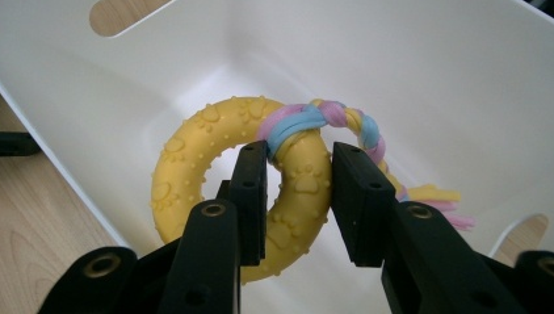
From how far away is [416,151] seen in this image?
0.226 metres

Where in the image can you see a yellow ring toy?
(189, 170)

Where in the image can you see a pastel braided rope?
[340,122]

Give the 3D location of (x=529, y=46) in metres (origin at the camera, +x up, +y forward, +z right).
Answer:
(0.052, 0.133, 0.119)

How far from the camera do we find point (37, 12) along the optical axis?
14.4 cm

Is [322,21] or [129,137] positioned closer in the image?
[322,21]

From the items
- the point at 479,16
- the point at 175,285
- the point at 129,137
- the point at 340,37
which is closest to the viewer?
the point at 175,285

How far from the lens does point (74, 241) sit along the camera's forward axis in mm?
222

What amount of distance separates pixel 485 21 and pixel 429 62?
36 mm

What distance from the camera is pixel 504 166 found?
17.3cm

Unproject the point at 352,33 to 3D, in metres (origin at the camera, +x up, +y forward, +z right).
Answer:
(0.087, 0.200, 0.053)

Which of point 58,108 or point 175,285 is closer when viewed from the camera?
point 175,285

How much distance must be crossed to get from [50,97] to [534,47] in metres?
0.241

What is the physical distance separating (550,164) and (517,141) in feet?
0.064

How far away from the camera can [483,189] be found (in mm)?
193

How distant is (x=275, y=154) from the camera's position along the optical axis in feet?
0.321

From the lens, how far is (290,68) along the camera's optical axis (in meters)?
0.272

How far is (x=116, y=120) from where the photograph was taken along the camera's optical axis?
22.0cm
